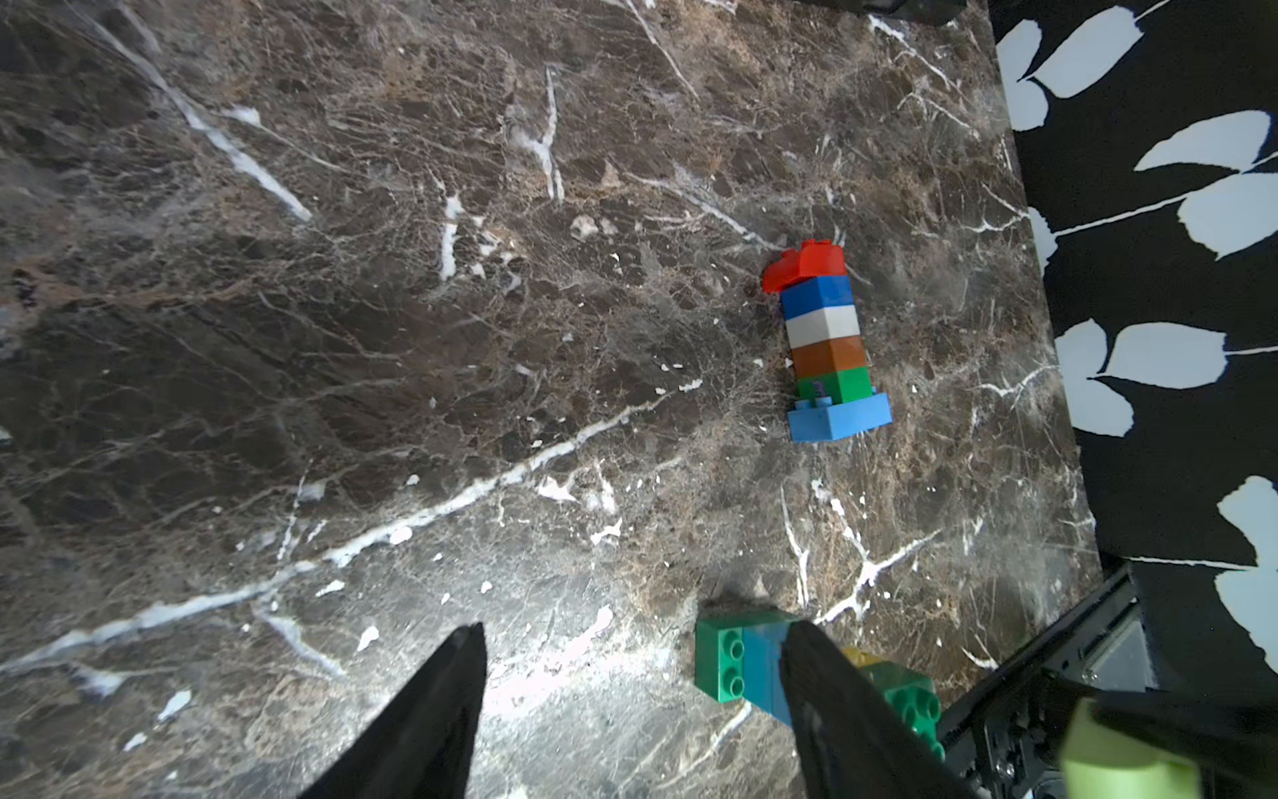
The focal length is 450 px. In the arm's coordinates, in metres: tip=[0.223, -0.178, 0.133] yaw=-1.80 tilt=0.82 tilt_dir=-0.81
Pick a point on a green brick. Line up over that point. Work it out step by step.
Green brick: at (845, 387)
Where the gripper would land: (491, 559)
Offset right in the picture ~ 0.206 m
Offset up in the picture ~ 0.085 m
Picture right, in the arm's axes = (cos(yaw), sin(yaw)) = (cos(-1.80), sin(-1.80)) = (-0.227, -0.974)
Picture up, in the arm's axes = (-sin(yaw), cos(yaw)) = (0.974, -0.227)
Move = offset right * picture right + offset up * picture up = 0.206 * (-0.227, -0.974) + 0.085 * (0.974, -0.227) = (0.036, -0.220) m
New position = tip + move = (0.223, -0.178) + (0.036, -0.220) = (0.259, -0.398) m
Length of the move = sqrt(0.036**2 + (-0.220)**2) = 0.223 m
Lined up before moving (within 0.02 m)? 0.223 >= 0.02, so no
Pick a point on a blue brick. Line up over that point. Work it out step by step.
Blue brick: at (823, 292)
Where the gripper would land: (491, 559)
Offset right in the picture ~ 0.191 m
Offset up in the picture ~ 0.140 m
Picture right, in the arm's axes = (cos(yaw), sin(yaw)) = (cos(-1.80), sin(-1.80)) = (-0.227, -0.974)
Picture up, in the arm's axes = (-sin(yaw), cos(yaw)) = (0.974, -0.227)
Move = offset right * picture right + offset up * picture up = 0.191 * (-0.227, -0.974) + 0.140 * (0.974, -0.227) = (0.093, -0.218) m
New position = tip + move = (0.223, -0.178) + (0.093, -0.218) = (0.316, -0.396) m
Length of the move = sqrt(0.093**2 + (-0.218)**2) = 0.237 m
Lined up before moving (within 0.02 m)? 0.237 >= 0.02, so no
